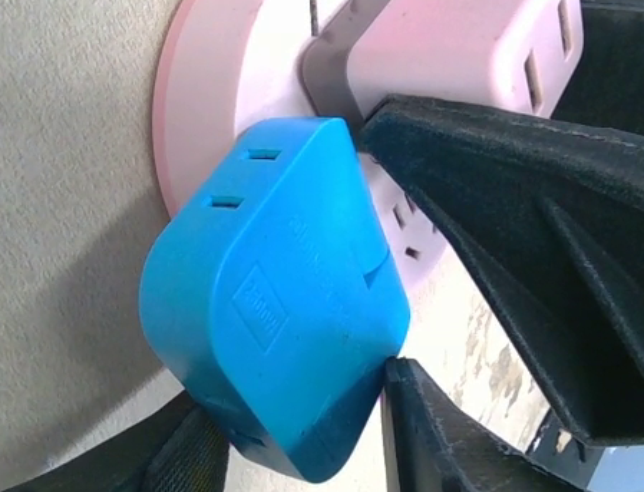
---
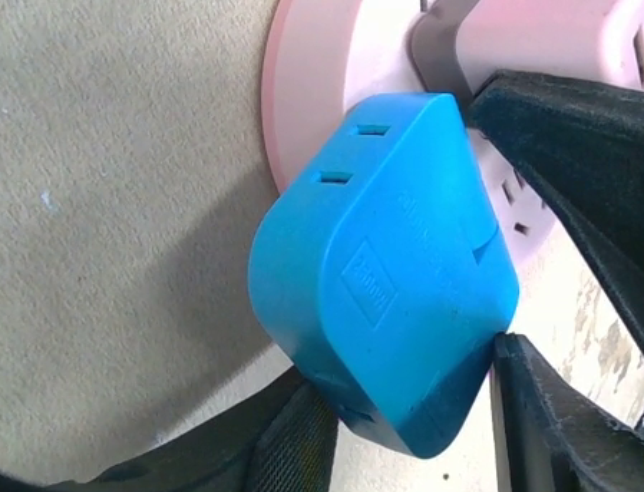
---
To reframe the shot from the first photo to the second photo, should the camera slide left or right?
left
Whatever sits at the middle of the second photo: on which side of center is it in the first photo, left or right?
left
